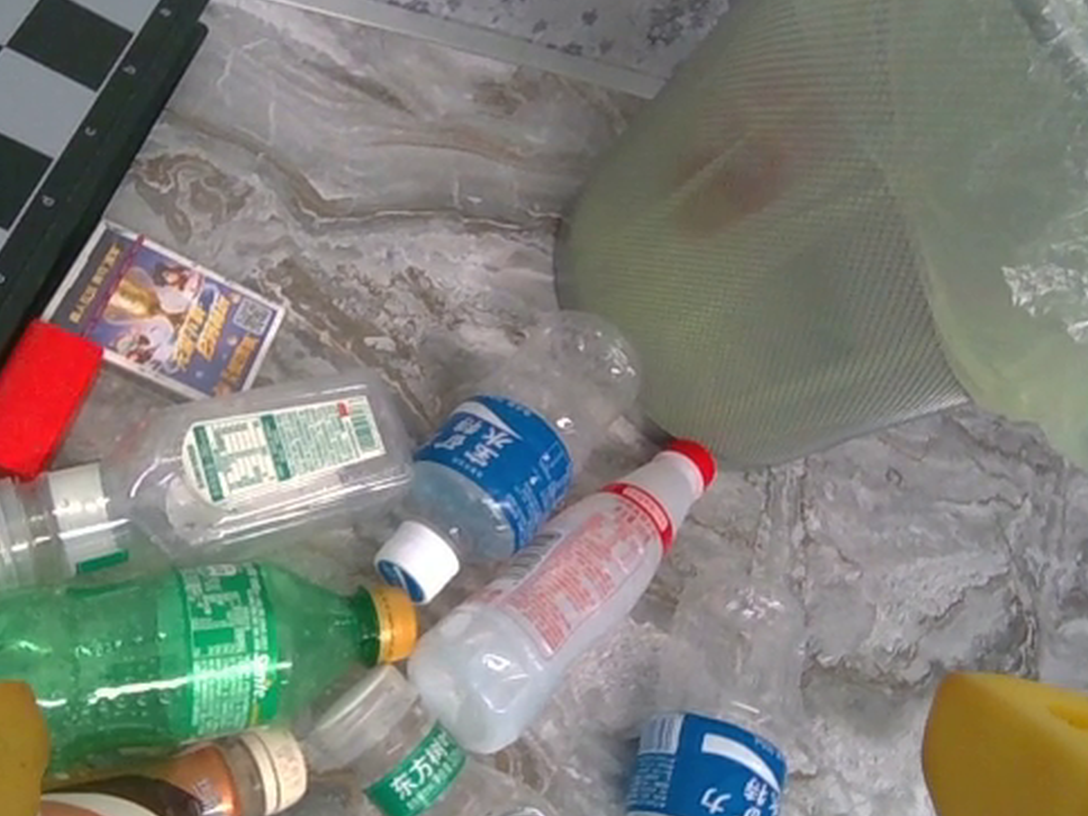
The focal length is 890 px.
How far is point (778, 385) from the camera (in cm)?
40.7
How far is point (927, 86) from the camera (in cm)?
28.1
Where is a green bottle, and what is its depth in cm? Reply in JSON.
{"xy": [183, 655], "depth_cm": 29.6}
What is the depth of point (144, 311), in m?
0.377
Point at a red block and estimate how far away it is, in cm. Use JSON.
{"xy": [30, 408], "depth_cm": 33.2}
